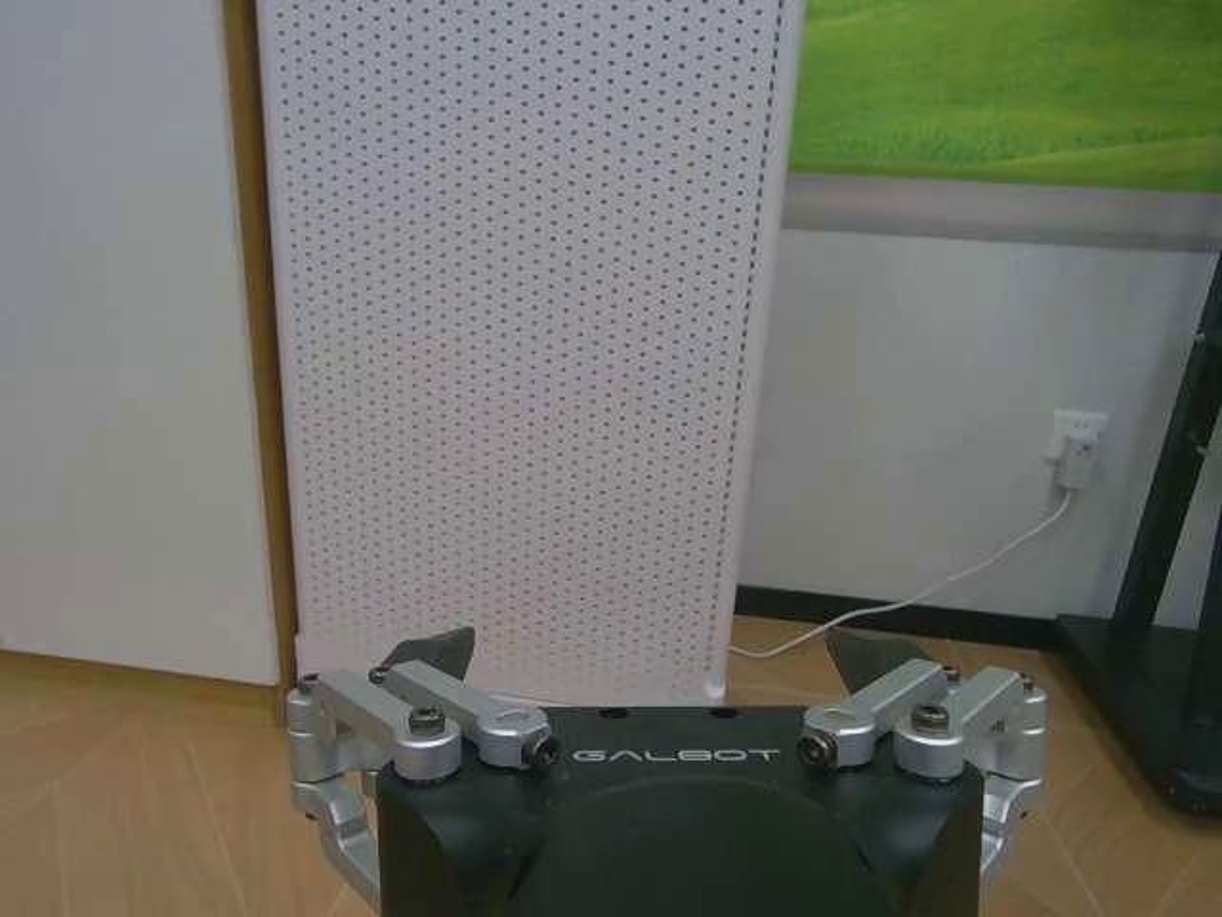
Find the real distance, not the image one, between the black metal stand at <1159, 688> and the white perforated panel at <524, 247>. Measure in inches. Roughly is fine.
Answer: Estimated: 43 inches.
